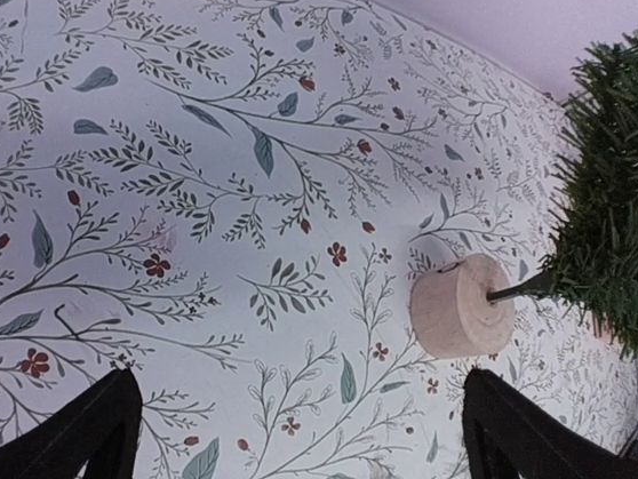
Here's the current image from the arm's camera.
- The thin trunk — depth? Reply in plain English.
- About 22.9 centimetres.
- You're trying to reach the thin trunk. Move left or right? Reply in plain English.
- Right, as far as I can tell.
